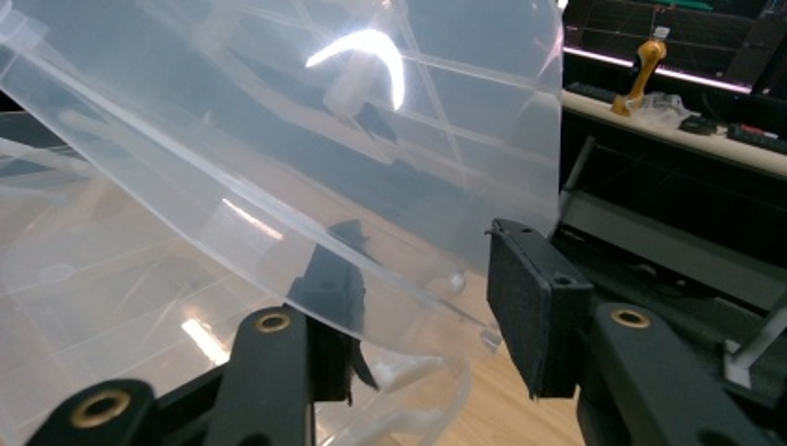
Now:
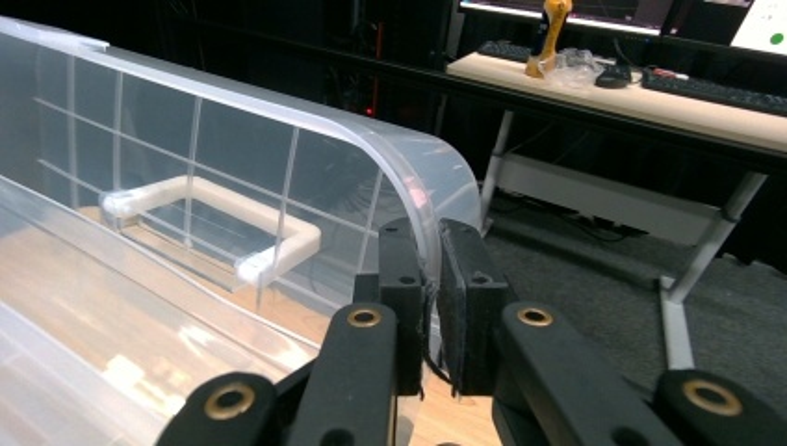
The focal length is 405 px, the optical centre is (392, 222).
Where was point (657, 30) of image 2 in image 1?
[749, 89]
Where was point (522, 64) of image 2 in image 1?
[607, 103]
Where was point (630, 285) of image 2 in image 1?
[690, 342]
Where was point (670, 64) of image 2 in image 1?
[759, 123]
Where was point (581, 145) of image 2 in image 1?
[653, 195]
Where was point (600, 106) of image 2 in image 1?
[685, 143]
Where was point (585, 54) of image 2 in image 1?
[673, 99]
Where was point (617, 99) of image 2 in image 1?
[701, 142]
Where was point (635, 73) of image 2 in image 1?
[721, 127]
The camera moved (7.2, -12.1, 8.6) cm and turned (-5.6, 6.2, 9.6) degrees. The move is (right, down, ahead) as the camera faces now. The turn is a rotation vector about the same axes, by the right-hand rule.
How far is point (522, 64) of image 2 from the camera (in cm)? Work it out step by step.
In image 1: (607, 103)
Lens distortion: small
With the camera's turn undone = (607, 103) rotated by (5.6, -6.2, -9.6) degrees = (535, 35)
Parallax in y = 35 − 64 = -29 px
Pixels from centre = 35 − 222 = -187 px
Depth = (focal length × move down − pixels from centre × move ahead) / parallax = (405 × (-12.1) − (-187) × 8.6) / (-29) = (-4900.5 − (-1608.2)) / (-29) = -3292.3 / (-29) = 113.5 cm
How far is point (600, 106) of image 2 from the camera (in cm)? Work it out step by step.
In image 1: (685, 143)
Lens distortion: small
With the camera's turn undone = (685, 143) rotated by (5.6, -6.2, -9.6) degrees = (611, 65)
Parallax in y = 65 − 106 = -41 px
Pixels from centre = 65 − 222 = -157 px
Depth = (focal length × move down − pixels from centre × move ahead) / parallax = (405 × (-12.1) − (-157) × 8.6) / (-41) = (-4900.5 − (-1350.2)) / (-41) = -3550.3 / (-41) = 86.6 cm
